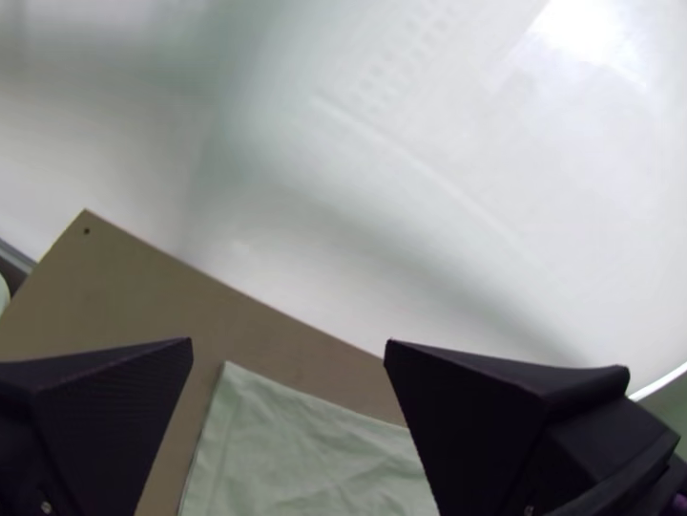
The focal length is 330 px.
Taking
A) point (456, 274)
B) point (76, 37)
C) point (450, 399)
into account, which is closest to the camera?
point (450, 399)

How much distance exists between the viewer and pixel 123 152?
292mm

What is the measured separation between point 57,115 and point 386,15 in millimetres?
366

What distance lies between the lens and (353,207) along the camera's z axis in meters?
0.34

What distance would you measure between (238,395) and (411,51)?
1.124ft

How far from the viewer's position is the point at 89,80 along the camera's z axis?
223 millimetres

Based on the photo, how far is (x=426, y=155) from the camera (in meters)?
0.28

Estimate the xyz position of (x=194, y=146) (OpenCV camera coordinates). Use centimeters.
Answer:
(-14.5, -11.3, 29.0)

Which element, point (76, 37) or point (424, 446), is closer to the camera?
point (424, 446)

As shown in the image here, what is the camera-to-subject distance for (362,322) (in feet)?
1.56

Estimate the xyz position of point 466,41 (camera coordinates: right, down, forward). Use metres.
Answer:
(0.105, -0.169, 0.207)

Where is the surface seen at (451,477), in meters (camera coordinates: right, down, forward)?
(0.030, 0.055, 0.068)

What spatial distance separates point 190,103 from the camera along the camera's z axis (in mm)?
256

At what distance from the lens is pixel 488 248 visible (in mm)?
357

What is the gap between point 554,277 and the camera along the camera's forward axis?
0.38m

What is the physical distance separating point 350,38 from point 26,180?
1.645 ft

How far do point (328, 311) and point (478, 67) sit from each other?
35.9 cm

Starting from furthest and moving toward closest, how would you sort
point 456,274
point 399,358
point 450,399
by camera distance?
point 456,274 > point 399,358 > point 450,399

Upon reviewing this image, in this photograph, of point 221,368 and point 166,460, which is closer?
point 166,460

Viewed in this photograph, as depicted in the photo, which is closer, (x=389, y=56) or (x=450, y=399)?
(x=450, y=399)

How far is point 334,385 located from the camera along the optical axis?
0.36 m

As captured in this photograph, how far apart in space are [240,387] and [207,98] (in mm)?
278

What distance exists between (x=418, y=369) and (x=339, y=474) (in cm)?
28.7
